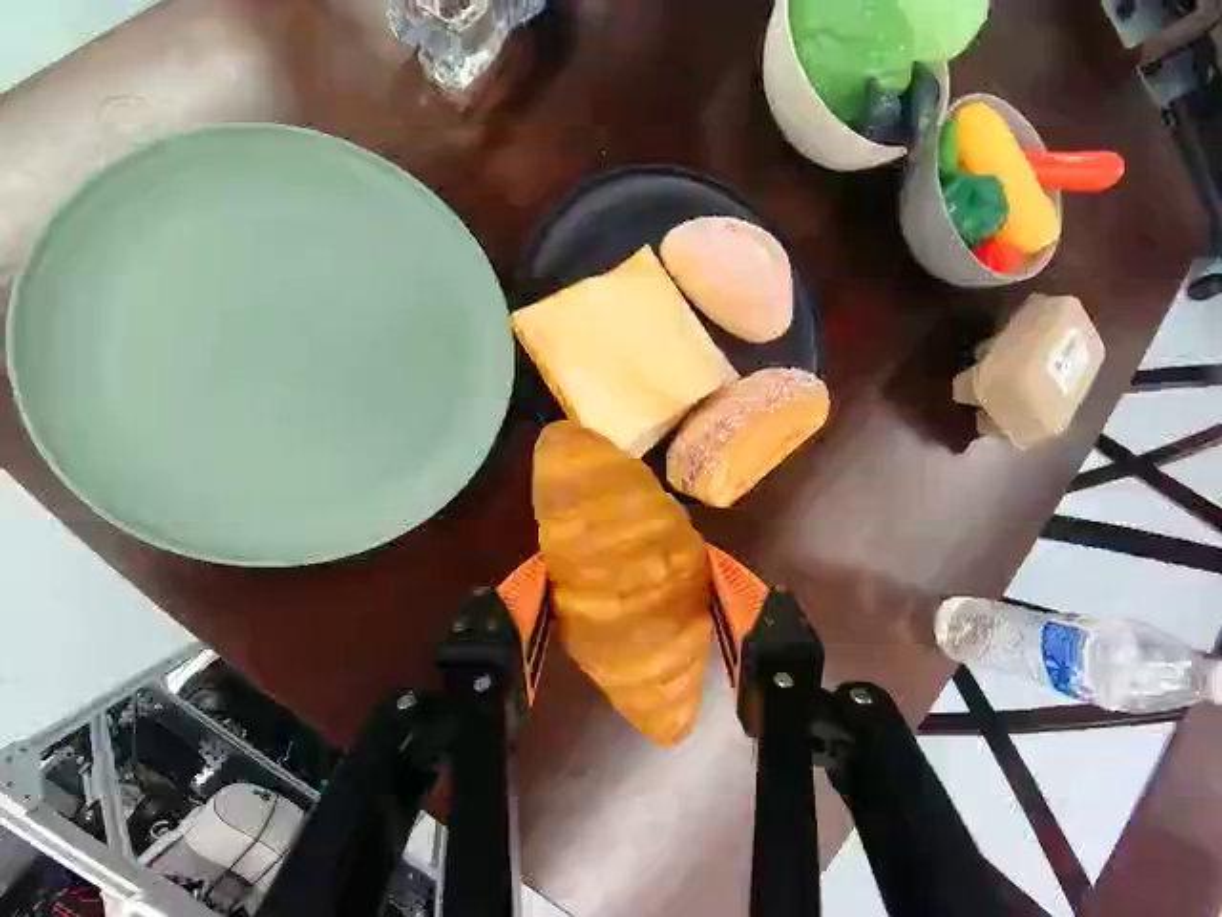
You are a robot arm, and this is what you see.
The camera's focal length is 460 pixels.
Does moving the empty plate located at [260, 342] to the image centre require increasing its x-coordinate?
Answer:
yes
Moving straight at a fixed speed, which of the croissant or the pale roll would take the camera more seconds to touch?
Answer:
the pale roll
